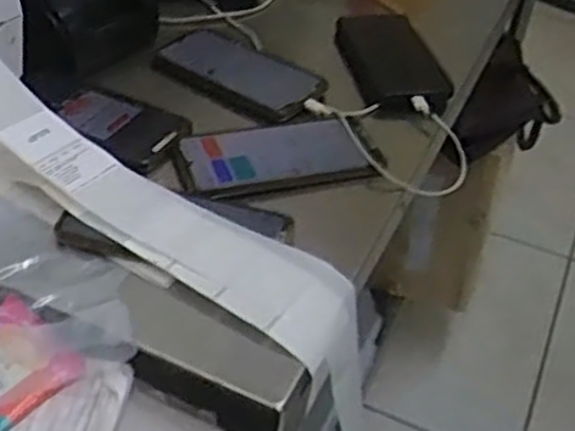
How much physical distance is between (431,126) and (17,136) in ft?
1.22

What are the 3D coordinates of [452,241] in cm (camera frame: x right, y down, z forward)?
(26.2, 4.1, 130.5)

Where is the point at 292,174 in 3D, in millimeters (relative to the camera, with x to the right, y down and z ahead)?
(4, -33, 648)

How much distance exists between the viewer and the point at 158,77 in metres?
0.78

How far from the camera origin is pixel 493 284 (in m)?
1.62

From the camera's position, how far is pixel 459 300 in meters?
1.40

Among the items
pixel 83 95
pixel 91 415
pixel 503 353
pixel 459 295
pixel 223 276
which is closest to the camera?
pixel 91 415

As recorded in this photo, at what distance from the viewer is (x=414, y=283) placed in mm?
1390

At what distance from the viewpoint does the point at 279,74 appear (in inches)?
30.32

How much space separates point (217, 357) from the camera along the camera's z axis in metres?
0.55

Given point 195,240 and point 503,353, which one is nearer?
point 195,240

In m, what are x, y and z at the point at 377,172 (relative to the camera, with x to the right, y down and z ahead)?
(0.073, -0.036, 0.668)

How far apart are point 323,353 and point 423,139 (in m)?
0.28

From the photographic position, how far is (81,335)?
52.2 cm

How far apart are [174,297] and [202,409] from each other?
0.08 metres

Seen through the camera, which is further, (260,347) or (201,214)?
(201,214)

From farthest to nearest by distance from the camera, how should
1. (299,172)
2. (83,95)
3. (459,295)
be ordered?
1. (459,295)
2. (83,95)
3. (299,172)

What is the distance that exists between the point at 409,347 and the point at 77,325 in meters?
0.98

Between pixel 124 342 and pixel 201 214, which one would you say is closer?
pixel 124 342

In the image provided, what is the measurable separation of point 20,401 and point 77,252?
13.0 centimetres

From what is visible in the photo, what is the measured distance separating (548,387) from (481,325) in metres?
0.20

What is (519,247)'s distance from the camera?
1673mm

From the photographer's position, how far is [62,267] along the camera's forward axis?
577mm
